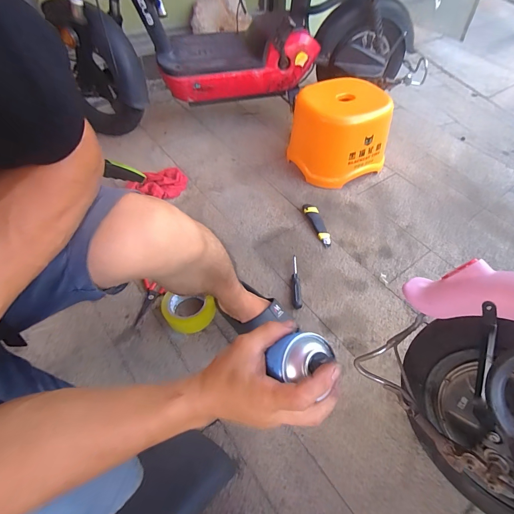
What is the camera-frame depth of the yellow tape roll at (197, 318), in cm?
75.0
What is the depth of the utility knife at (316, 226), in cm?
95.1
